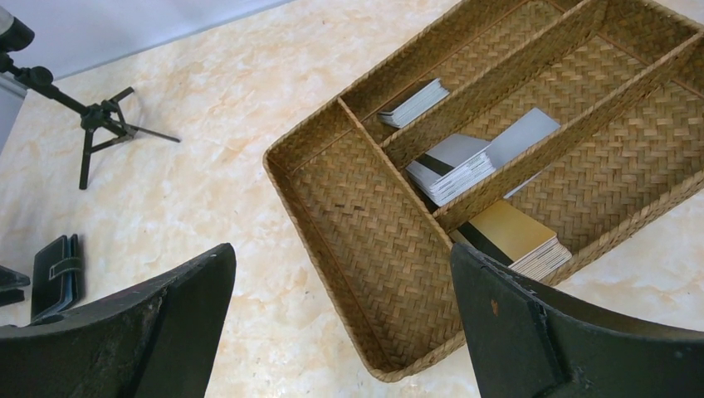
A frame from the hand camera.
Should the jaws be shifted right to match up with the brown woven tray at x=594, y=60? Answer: yes
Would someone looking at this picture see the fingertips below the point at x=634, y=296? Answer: No.
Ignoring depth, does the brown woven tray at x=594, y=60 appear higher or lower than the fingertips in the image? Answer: In the image, the brown woven tray at x=594, y=60 appears higher than the fingertips.
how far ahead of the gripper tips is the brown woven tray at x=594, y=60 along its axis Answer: Around 0.249 meters forward.
